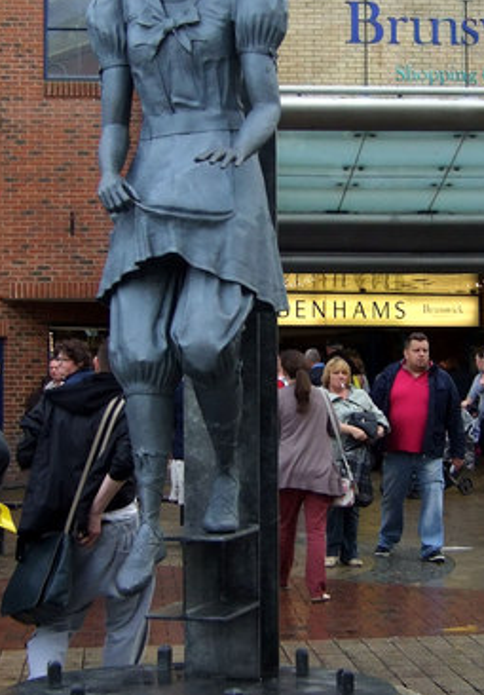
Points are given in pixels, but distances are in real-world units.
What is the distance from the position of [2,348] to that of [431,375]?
1050 cm

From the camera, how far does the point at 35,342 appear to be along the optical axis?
21008 mm

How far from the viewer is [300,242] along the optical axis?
19863 mm

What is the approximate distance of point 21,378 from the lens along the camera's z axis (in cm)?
2086

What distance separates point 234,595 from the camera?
4.62m

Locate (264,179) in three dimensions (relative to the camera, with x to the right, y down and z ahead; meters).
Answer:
(0.08, -0.60, 4.92)

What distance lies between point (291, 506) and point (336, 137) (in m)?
8.87

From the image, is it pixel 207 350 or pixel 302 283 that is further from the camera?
pixel 302 283

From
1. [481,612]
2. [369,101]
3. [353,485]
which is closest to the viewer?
[481,612]

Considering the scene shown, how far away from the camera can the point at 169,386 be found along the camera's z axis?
4485 millimetres

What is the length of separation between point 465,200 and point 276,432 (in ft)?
50.1

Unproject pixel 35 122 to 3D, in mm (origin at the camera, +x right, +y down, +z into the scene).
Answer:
(-3132, -3400, 20779)

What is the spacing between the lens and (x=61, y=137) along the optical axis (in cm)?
2077

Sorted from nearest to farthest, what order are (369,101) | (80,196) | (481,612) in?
(481,612)
(369,101)
(80,196)

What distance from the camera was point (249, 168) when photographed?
14.7 ft

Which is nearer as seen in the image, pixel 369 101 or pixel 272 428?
pixel 272 428

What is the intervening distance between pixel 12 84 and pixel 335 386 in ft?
35.6

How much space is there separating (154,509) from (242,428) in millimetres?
444

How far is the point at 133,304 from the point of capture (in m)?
4.47

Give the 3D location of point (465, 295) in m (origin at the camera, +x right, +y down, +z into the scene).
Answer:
(3.88, -0.90, 24.07)

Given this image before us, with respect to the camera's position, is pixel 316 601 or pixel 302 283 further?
pixel 302 283

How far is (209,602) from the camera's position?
4552mm

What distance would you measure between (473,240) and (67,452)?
601 inches
